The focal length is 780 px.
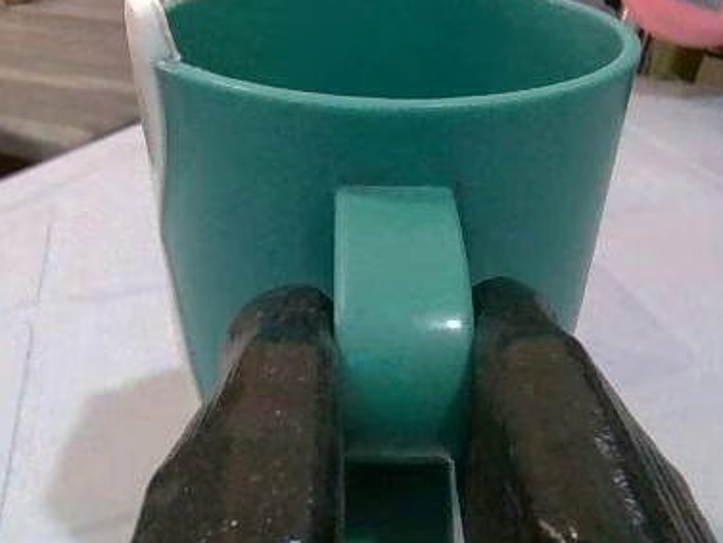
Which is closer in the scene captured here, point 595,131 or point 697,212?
point 595,131

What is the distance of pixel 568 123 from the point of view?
10.4cm

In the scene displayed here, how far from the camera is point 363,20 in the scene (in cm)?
17.7

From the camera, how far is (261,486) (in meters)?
0.061

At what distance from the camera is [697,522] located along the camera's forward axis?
6.3 cm

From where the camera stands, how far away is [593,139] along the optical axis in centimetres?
11.2

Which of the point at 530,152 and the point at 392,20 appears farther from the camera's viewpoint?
the point at 392,20

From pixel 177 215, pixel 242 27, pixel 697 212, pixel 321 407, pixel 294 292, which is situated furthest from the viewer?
pixel 697 212

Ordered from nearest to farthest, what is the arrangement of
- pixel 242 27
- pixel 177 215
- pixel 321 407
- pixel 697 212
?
pixel 321 407 → pixel 177 215 → pixel 242 27 → pixel 697 212

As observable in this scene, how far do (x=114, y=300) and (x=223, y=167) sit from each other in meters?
0.185

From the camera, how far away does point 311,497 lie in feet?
0.196

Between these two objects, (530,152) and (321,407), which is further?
(530,152)

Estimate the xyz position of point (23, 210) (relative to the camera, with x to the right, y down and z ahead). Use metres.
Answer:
(-0.145, -0.027, 0.335)

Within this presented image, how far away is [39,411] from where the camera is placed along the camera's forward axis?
220mm

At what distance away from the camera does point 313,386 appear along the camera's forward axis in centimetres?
7.2

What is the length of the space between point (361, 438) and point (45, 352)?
0.628 feet

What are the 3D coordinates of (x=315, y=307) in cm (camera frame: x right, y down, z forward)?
(-0.5, 0.4, 8.8)

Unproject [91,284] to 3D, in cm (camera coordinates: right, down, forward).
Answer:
(-9.8, 0.5, 28.3)

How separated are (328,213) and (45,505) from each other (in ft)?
0.433

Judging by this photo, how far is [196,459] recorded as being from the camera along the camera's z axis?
64 millimetres

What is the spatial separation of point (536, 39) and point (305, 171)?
88 millimetres

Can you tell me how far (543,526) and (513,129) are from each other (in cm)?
5.4

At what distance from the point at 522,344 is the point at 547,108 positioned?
36 millimetres
